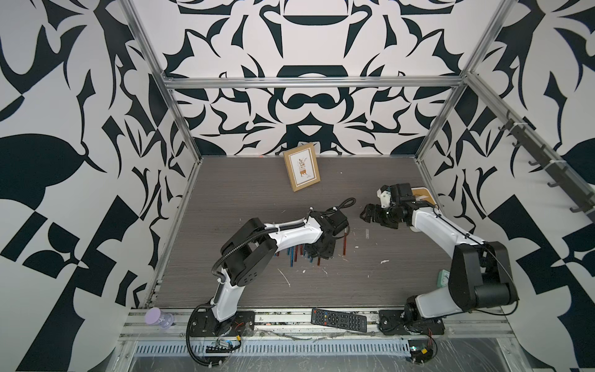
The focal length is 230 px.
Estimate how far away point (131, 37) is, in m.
0.80
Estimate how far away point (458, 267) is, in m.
0.46
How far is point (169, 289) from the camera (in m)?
0.83
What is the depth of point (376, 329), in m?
0.75
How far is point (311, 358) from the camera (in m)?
0.70
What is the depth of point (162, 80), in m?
0.92
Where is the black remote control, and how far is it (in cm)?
(323, 316), 75.8 cm
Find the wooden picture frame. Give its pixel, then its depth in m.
(301, 162), 1.058 m
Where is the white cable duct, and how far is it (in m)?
(246, 348), 0.717 m
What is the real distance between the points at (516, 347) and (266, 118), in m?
1.21
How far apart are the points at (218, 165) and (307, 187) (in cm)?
49.9
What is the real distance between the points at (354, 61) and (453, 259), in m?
0.75
